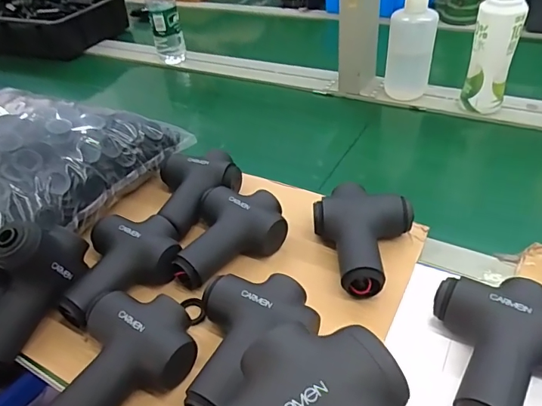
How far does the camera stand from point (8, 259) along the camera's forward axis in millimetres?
395

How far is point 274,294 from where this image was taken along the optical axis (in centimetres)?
40.6

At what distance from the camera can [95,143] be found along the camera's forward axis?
1.739 feet

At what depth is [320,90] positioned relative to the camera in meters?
0.825

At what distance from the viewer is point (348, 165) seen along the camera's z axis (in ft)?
2.171

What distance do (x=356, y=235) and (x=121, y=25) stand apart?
1.022 m

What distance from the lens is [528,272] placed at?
18.55 inches

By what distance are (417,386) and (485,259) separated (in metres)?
0.183

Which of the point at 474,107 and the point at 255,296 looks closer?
the point at 255,296

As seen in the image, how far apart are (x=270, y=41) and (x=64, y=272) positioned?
1.162 m

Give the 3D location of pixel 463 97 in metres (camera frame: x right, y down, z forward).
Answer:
(0.307, -0.168, 0.714)

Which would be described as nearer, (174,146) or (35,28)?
(174,146)

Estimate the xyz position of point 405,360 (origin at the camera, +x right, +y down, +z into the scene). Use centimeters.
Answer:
(12.1, 14.2, 40.1)

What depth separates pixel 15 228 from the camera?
400 millimetres

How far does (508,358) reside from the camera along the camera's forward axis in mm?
350

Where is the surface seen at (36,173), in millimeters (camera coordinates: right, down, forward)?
(-258, -32, 475)

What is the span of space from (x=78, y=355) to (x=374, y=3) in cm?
67.7

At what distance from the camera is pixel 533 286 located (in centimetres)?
40.5

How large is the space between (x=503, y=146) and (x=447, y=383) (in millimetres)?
500

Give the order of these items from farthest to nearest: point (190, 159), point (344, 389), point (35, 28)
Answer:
point (35, 28)
point (190, 159)
point (344, 389)

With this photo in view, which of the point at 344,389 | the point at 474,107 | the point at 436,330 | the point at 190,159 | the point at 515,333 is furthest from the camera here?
the point at 474,107

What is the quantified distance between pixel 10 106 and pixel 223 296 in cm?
36.5

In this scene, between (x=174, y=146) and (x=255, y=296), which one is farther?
(x=174, y=146)
